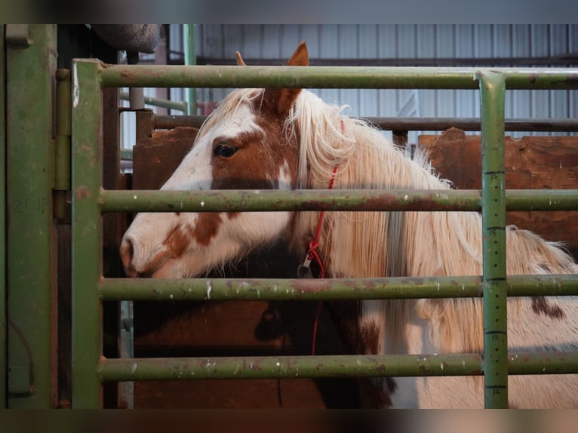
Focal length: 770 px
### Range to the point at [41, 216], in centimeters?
157.6 cm

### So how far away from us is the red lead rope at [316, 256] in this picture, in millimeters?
1892 mm

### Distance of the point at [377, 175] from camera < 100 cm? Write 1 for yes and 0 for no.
0

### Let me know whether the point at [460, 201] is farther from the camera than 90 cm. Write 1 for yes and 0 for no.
1

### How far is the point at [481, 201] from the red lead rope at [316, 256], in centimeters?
49.9 cm

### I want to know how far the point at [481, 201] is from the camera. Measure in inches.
60.0 in

